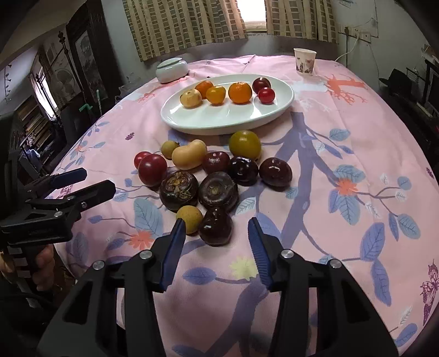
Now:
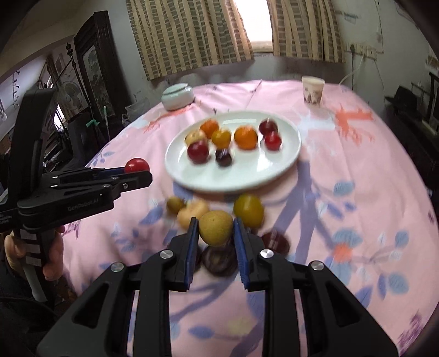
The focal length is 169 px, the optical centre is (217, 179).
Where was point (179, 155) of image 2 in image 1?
[174, 111]
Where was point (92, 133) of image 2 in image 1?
[85, 118]
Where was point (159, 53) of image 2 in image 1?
[152, 34]
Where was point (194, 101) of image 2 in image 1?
[188, 74]
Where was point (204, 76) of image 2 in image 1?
[198, 56]
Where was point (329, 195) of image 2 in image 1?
[325, 138]
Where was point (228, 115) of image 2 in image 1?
[222, 78]
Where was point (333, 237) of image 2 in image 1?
[334, 171]
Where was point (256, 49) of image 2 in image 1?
[249, 29]
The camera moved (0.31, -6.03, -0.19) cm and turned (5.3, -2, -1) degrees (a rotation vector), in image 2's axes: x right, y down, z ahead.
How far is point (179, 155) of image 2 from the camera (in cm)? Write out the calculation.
In image 1: (174, 111)
Lens distortion: too large to triangulate
Depth ~ 34.0 cm
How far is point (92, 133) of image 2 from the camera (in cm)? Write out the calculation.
In image 1: (85, 118)
Lens distortion: too large to triangulate
Depth ~ 155.4 cm
